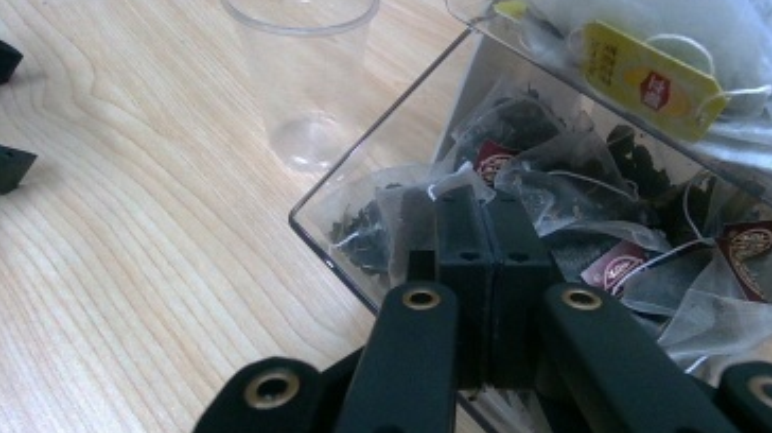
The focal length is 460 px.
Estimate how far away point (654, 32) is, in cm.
9.0
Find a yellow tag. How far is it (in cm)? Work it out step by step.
Position in the image: (664, 92)
Edges: (584, 53), (716, 118)
Span in the image = sqrt((716 - 584)**2 + (118 - 53)**2) = 147 px
Physical span ~ 3.2 cm
Distance from the camera = focal length * physical span / span in the image = 460 * 3.2 / 147 = 10.0 cm
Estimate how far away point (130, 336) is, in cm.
19.2
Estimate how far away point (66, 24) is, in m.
0.322
